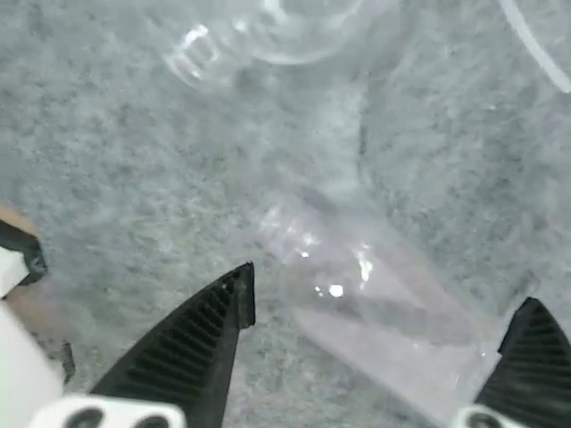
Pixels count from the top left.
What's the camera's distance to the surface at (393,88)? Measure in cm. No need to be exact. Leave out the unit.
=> 12
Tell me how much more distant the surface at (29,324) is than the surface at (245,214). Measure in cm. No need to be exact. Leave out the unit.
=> 3
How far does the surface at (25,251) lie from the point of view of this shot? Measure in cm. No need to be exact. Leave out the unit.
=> 15
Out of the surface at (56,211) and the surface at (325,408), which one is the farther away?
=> surface at (325,408)
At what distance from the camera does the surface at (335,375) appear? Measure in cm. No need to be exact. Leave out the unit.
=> 17
